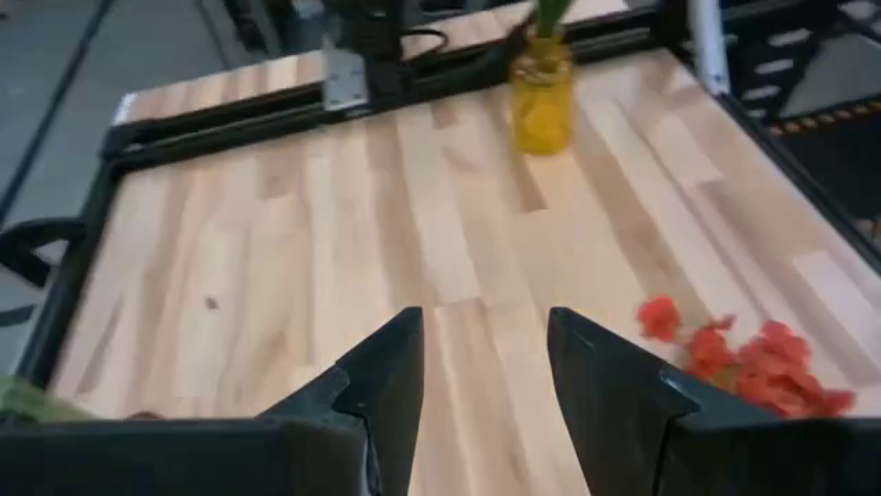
(1) From this vantage point, how far off is the yellow vase?
(a) 0.746 metres (b) 0.448 metres
Solution: (b) 0.448 metres
(2) Along its longest axis, how long is the yellow vase?
(a) 0.062 metres (b) 0.118 metres
Solution: (b) 0.118 metres
(3) Do you know how wide the yellow vase is?
(a) 0.034 metres (b) 0.059 metres
Solution: (b) 0.059 metres
